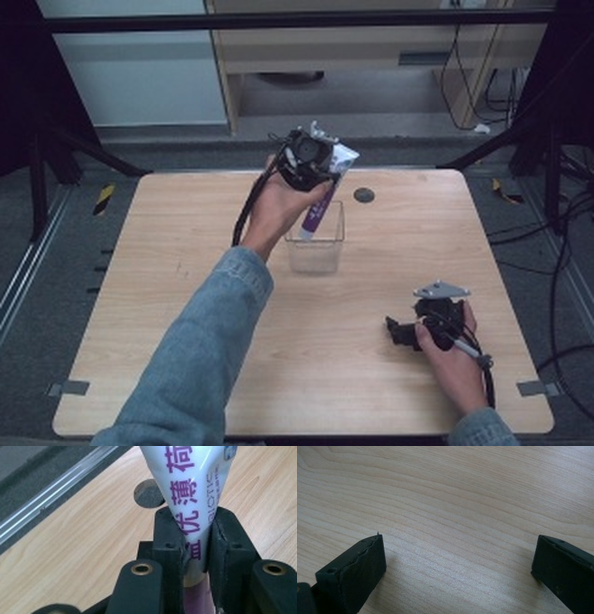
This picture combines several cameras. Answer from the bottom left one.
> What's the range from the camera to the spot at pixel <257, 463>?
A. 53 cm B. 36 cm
B.
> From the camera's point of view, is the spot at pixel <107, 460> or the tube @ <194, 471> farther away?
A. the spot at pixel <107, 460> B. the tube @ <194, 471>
A.
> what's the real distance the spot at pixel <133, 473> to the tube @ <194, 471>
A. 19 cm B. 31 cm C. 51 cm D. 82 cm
B.
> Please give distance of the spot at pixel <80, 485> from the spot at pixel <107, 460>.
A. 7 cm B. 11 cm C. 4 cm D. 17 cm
D.
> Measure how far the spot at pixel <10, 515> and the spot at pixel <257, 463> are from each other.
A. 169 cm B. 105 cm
B.
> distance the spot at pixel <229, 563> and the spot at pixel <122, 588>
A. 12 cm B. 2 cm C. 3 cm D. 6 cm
C.
